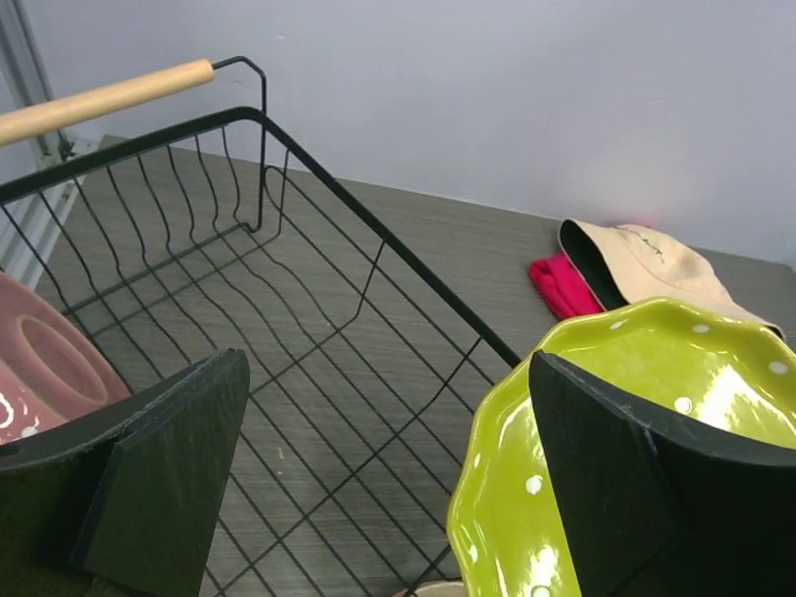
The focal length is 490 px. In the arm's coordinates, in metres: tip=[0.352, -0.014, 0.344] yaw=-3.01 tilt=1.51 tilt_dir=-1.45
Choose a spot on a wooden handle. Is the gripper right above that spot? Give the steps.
Wooden handle: pixel (54, 115)
Spot straight below the gripper: (284, 543)
Offset right in the picture ≈ -0.210 m
Offset up in the picture ≈ 0.233 m
Picture right, in the arm's axes = (cos(yaw), sin(yaw)) = (cos(-3.01), sin(-3.01)) = (-0.991, -0.131)
Picture up, in the arm's axes = (-sin(yaw), cos(yaw)) = (0.131, -0.991)
Move = offset right · picture right + offset up · picture up = -0.210 · (-0.991, -0.131) + 0.233 · (0.131, -0.991) = (0.239, -0.203) m
New position = tip + move = (0.352, -0.014) + (0.239, -0.203) = (0.591, -0.217) m
Length of the move = √(0.239² + (-0.203)²) = 0.314 m
Lined up (within 0.02 m)? 0.314 ≥ 0.02, so no
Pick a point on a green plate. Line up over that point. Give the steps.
Green plate: pixel (717, 370)
Spot straight below the gripper: (284, 543)
Offset right in the picture ≈ 0.169 m
Offset up in the picture ≈ 0.035 m
Picture right, in the arm's axes = (cos(yaw), sin(yaw)) = (cos(-3.01), sin(-3.01)) = (-0.991, -0.131)
Picture up, in the arm's axes = (-sin(yaw), cos(yaw)) = (0.131, -0.991)
Move = offset right · picture right + offset up · picture up = 0.169 · (-0.991, -0.131) + 0.035 · (0.131, -0.991) = (-0.163, -0.057) m
New position = tip + move = (0.352, -0.014) + (-0.163, -0.057) = (0.189, -0.071) m
Length of the move = √((-0.163)² + (-0.057)²) = 0.173 m
Lined up before the move (within 0.02 m)? 0.173 ≥ 0.02, so no
